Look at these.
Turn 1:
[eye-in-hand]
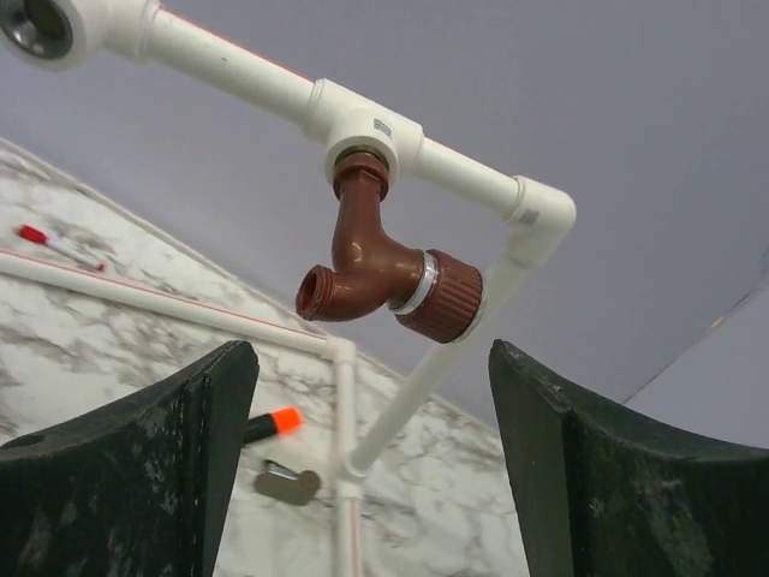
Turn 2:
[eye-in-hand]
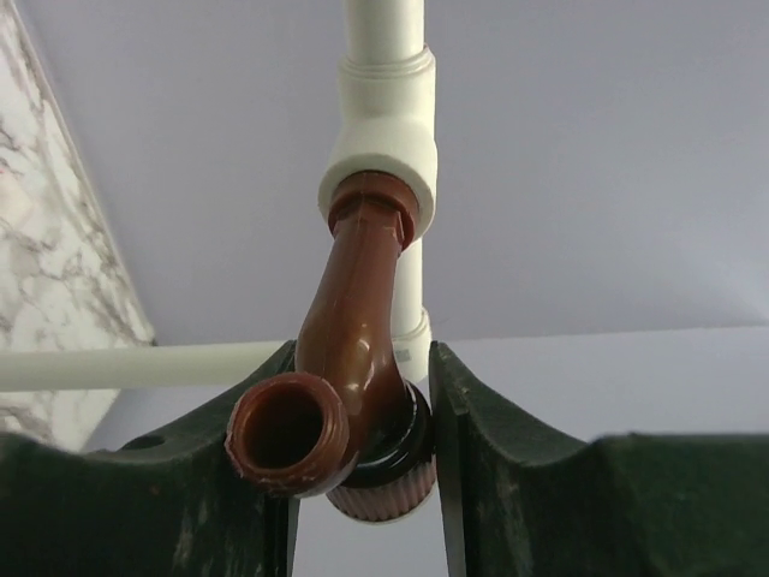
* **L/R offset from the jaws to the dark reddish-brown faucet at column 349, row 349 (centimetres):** 0.3 left
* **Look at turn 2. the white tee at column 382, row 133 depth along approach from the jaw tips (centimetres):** 4.8
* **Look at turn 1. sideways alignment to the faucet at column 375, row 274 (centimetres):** 0.1 right
